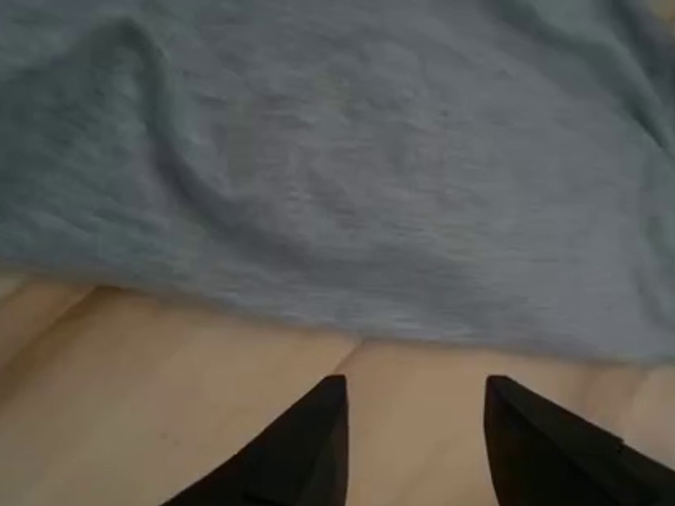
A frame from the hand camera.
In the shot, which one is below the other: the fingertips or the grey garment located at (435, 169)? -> The fingertips appear below the grey garment located at (435, 169) in the shot.
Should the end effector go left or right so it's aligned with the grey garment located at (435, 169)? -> From what I can see, right.
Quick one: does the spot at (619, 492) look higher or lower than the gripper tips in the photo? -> The spot at (619, 492) is lower in the photo.
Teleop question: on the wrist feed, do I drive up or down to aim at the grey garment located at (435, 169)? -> Move up in the image.
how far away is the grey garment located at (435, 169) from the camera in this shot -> Estimated at 0.237 m.
